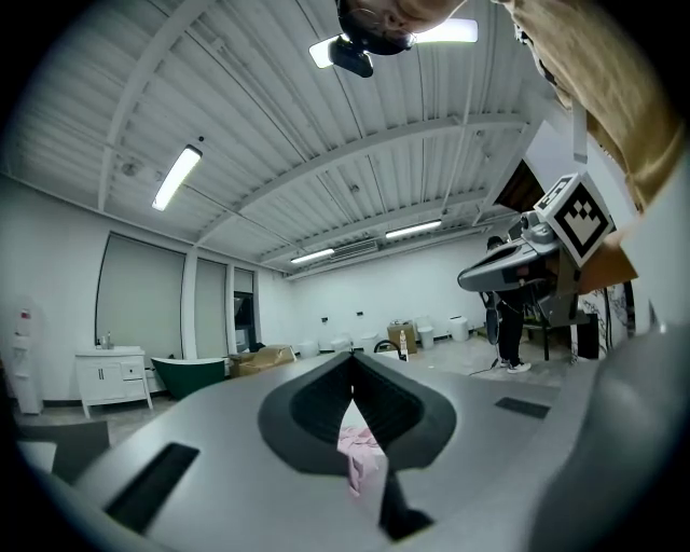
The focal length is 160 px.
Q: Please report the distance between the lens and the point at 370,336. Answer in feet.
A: around 12.6 ft
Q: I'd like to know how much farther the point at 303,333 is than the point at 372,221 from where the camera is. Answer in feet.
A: around 5.7 ft
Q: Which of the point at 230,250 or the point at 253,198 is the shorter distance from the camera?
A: the point at 253,198
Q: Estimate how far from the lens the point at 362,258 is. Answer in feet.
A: around 14.1 ft
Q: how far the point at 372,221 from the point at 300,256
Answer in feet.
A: around 6.1 ft
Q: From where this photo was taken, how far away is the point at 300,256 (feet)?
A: around 12.4 ft
